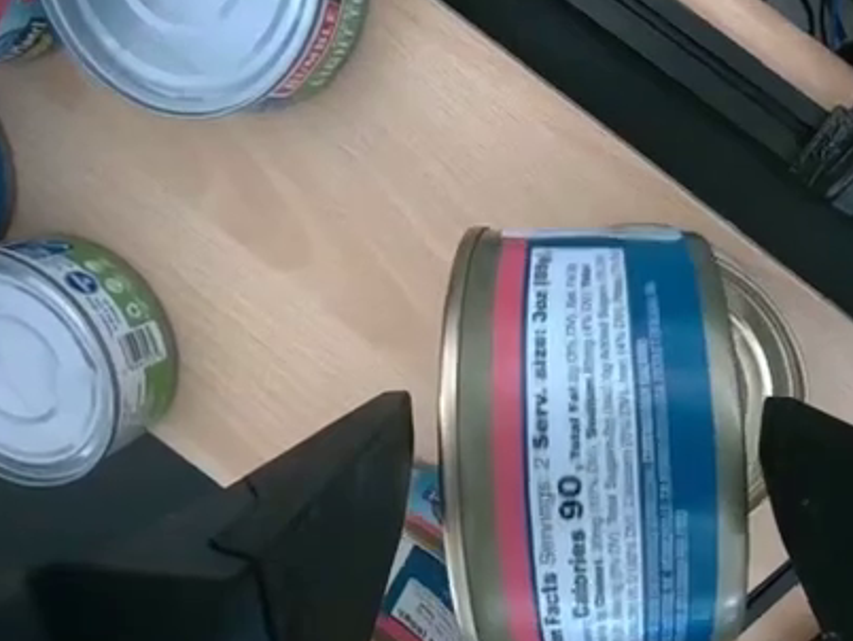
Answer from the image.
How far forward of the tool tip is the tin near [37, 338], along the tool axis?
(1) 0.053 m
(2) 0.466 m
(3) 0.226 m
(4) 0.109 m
(4)
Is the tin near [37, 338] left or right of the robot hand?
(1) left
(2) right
(1)
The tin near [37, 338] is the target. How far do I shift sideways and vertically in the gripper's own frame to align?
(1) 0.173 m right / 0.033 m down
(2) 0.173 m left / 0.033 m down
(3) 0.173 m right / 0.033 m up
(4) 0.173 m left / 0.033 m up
(2)
